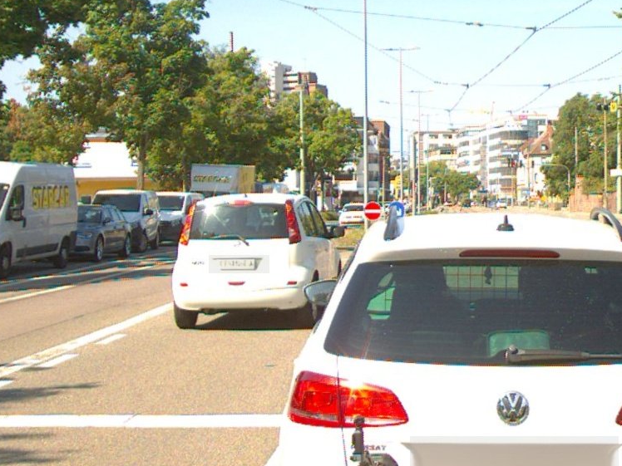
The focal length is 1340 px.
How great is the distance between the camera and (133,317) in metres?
17.7

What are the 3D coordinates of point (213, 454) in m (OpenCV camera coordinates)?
(-0.57, 1.26, 8.17)

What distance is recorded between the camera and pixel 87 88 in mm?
47054

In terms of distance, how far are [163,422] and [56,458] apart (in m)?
1.32

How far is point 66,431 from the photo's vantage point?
9.07 m

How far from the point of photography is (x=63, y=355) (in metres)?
13.5

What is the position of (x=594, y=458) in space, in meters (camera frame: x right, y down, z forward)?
(0.95, 0.72, 4.44)

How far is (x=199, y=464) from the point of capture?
7.77 m

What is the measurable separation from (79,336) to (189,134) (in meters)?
49.5

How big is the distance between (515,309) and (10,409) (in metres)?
6.42

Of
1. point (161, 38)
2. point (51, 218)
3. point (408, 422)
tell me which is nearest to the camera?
point (408, 422)

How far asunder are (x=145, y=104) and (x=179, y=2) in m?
10.6

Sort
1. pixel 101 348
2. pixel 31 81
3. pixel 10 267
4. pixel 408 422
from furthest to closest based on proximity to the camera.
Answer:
pixel 31 81, pixel 10 267, pixel 101 348, pixel 408 422

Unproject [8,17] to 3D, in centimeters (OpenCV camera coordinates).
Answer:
(-712, -490, 3294)

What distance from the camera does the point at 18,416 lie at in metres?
9.78

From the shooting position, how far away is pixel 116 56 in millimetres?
54068

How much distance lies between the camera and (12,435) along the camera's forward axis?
29.4 feet

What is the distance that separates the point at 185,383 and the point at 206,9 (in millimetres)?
45717

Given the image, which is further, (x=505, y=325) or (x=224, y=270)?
(x=224, y=270)

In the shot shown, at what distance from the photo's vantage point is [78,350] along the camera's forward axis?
46.3 ft

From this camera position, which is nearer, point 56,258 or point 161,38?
point 56,258

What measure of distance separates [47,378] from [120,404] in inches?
66.1

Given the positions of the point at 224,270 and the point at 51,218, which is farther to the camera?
the point at 51,218
